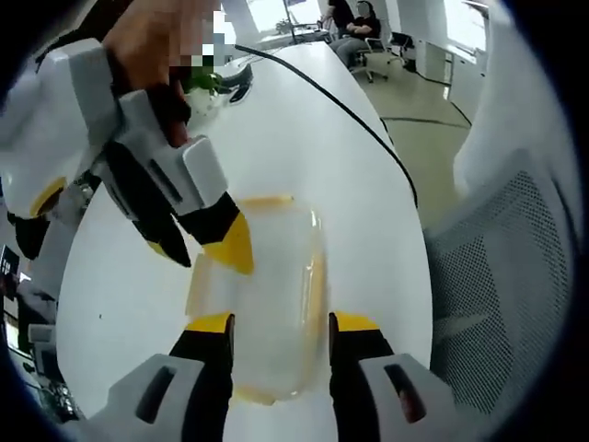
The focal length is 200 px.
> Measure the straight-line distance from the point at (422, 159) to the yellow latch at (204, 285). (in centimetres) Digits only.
164.7
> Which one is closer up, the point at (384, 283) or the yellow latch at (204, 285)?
point at (384, 283)
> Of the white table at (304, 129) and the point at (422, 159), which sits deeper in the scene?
point at (422, 159)
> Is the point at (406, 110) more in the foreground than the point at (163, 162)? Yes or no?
no
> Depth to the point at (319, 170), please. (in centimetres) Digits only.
28.8
